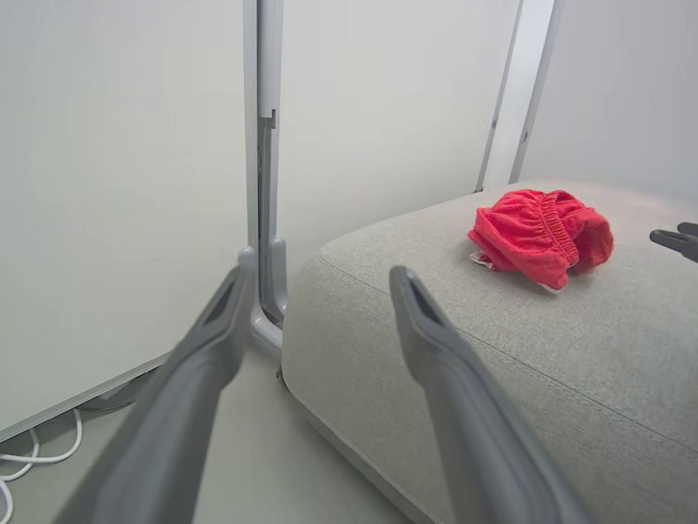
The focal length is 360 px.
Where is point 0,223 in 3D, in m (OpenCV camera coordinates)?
(-0.426, -0.046, 0.401)

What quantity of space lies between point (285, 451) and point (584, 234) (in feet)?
1.75

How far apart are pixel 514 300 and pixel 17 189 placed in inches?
23.18

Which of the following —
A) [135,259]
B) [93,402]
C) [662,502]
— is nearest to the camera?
[662,502]

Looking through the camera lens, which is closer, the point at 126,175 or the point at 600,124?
the point at 126,175

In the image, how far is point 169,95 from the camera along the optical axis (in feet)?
1.65

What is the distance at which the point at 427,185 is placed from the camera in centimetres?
118.9

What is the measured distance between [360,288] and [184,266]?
359mm

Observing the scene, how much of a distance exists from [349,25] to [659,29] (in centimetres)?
87.2

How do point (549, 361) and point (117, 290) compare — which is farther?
point (117, 290)

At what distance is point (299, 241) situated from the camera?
0.83m

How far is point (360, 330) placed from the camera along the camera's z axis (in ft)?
1.37

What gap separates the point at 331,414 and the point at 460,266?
263 millimetres

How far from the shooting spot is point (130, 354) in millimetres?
596

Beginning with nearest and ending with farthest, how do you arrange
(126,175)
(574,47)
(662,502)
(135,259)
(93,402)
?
1. (662,502)
2. (126,175)
3. (135,259)
4. (93,402)
5. (574,47)

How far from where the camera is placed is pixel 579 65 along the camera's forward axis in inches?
42.10

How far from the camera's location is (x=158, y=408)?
6.2 cm

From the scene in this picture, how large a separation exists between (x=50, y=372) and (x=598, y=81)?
4.895 feet

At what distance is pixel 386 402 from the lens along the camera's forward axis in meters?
0.40

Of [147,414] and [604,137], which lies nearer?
[147,414]

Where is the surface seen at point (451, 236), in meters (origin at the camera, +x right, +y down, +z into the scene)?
(0.143, -0.036, 0.503)

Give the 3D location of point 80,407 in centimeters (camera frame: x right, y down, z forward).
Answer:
(-47.5, 25.9, 60.3)

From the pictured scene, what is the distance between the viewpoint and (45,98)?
393 millimetres
